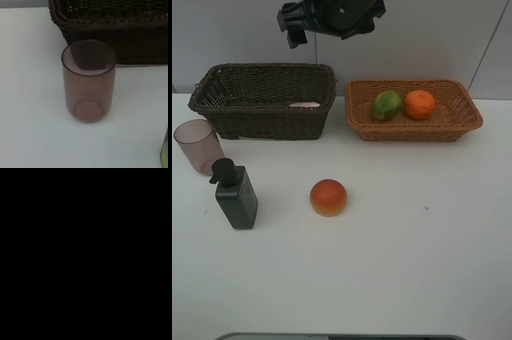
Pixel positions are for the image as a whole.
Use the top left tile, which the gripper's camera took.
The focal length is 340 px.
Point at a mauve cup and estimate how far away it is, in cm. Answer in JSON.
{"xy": [89, 81], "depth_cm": 40.4}
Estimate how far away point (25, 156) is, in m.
0.434
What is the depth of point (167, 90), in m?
0.519
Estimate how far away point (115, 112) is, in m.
0.487
